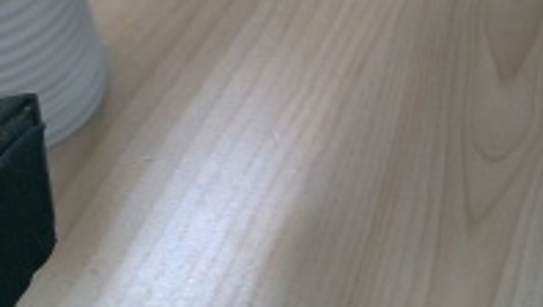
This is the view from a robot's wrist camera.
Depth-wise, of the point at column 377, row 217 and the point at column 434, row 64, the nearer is the point at column 377, row 217.
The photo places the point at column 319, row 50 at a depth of 9.7 inches.
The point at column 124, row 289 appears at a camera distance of 7.2 inches.
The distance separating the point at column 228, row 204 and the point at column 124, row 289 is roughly 1.7 inches.
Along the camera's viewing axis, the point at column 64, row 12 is 7.4 inches out.
